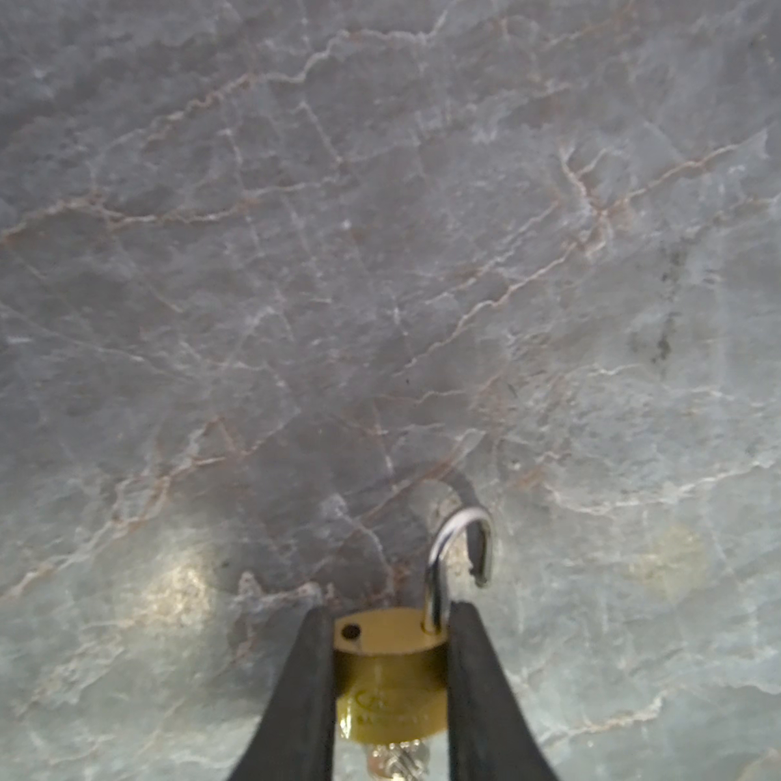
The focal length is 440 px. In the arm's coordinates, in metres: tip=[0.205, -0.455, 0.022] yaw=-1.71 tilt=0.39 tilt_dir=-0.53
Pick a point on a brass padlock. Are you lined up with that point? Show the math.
Brass padlock: at (390, 675)
Spot straight below the gripper: (377, 638)
Gap right in the picture ≈ 0.001 m
Gap up in the picture ≈ -0.003 m
Picture right, in the arm's axes = (cos(yaw), sin(yaw)) = (cos(-1.71), sin(-1.71)) = (-0.139, -0.990)
Picture up, in the arm's axes = (-sin(yaw), cos(yaw)) = (0.990, -0.139)
Move = gap right * picture right + gap up * picture up = 0.001 * (-0.139, -0.990) + (-0.003) * (0.990, -0.139) = (-0.003, -0.001) m
New position = tip + move = (0.205, -0.455) + (-0.003, -0.001) = (0.202, -0.456) m
Distance to move = sqrt((-0.003)^2 + (-0.001)^2) = 0.003 m
Lined up (within 0.02 m)? 0.003 < 0.02, so yes
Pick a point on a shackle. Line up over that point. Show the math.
Shackle: at (465, 541)
Spot straight below the gripper: (377, 638)
Gap right in the picture ≈ 0.022 m
Gap up in the picture ≈ 0.015 m
Picture right, in the arm's axes = (cos(yaw), sin(yaw)) = (cos(-1.71), sin(-1.71)) = (-0.139, -0.990)
Picture up, in the arm's axes = (-sin(yaw), cos(yaw)) = (0.990, -0.139)
Move = gap right * picture right + gap up * picture up = 0.022 * (-0.139, -0.990) + 0.015 * (0.990, -0.139) = (0.012, -0.024) m
New position = tip + move = (0.205, -0.455) + (0.012, -0.024) = (0.217, -0.479) m
Distance to move = sqrt(0.012^2 + (-0.024)^2) = 0.027 m
Already lined up (within 0.02 m)? 0.027 >= 0.02, so no
